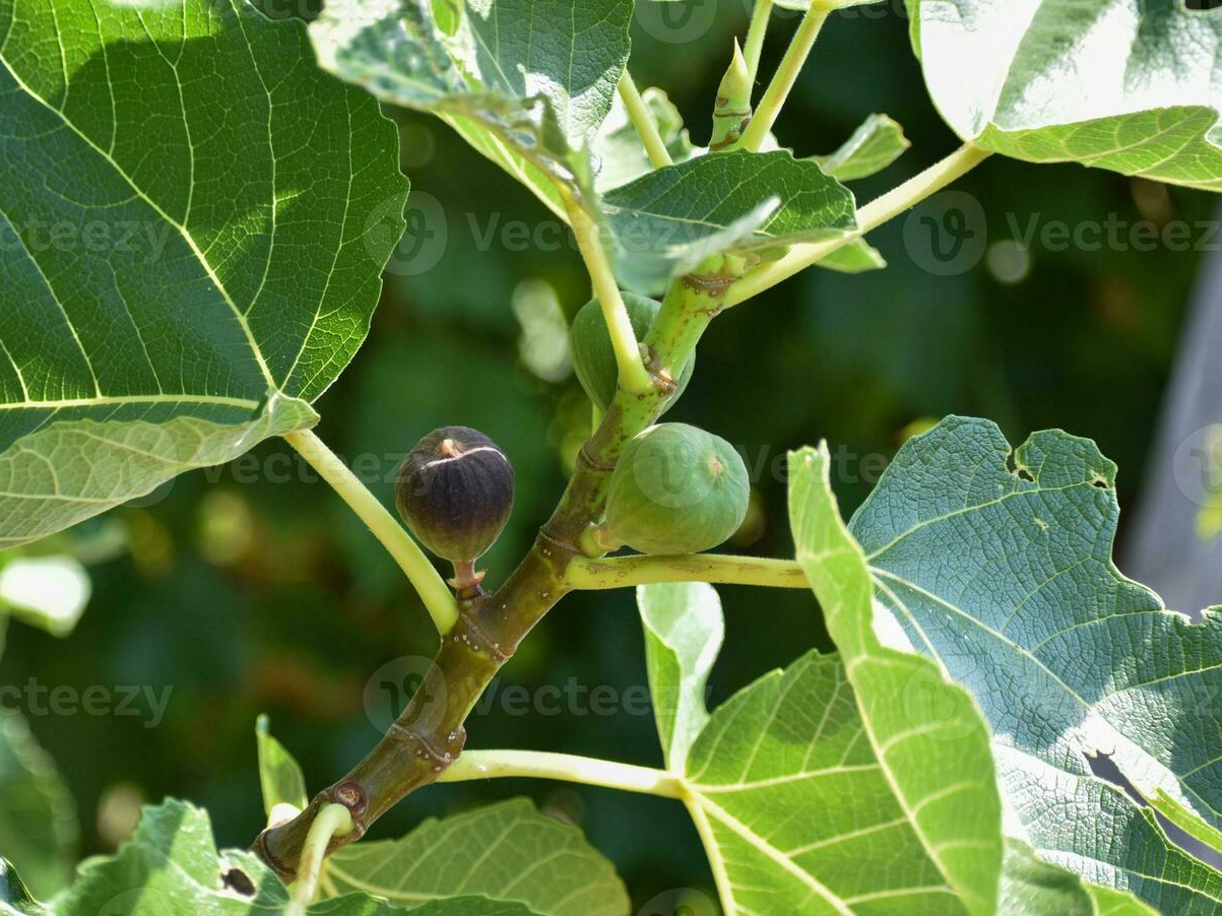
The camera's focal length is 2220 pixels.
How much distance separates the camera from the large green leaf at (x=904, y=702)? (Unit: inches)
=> 16.5 in
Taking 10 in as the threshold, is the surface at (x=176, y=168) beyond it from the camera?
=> yes
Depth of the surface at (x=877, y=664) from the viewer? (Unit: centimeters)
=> 42.0 cm
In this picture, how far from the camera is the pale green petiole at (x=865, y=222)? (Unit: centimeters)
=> 48.5 cm
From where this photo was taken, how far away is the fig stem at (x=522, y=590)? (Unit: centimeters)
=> 49.5 cm
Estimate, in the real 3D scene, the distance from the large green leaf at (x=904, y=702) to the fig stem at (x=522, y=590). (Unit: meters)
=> 0.105 m
